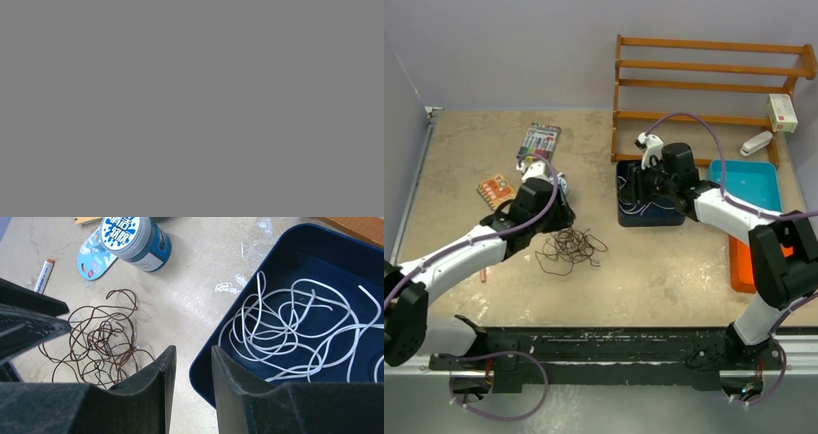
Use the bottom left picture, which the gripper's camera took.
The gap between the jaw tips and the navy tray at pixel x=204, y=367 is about 6.6 cm.
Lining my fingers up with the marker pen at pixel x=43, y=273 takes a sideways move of 29.5 cm left.
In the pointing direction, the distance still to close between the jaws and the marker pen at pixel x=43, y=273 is 24.0 cm.
